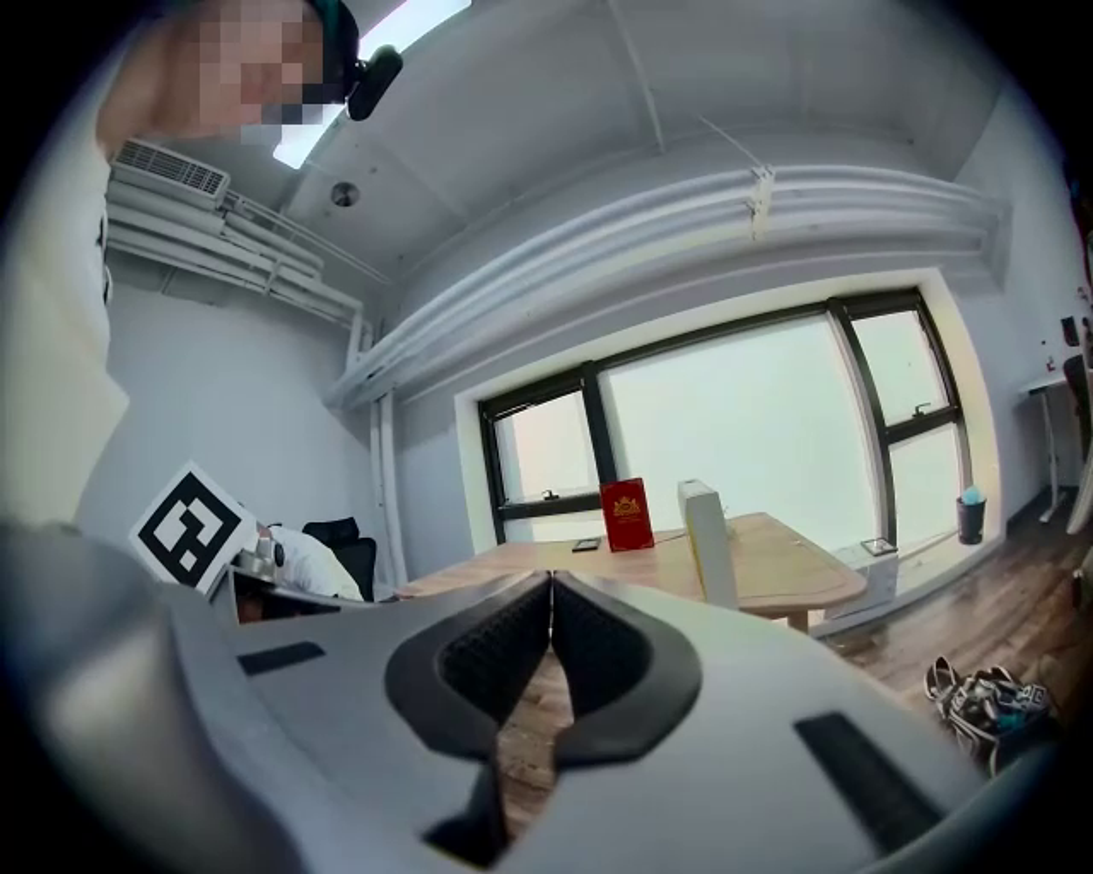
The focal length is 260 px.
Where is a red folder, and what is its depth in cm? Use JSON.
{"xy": [629, 516], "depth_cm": 95.4}
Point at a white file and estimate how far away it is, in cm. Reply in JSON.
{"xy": [707, 543], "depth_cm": 40.3}
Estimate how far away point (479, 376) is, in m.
1.738
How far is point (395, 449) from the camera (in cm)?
202.8
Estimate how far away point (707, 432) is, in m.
1.403
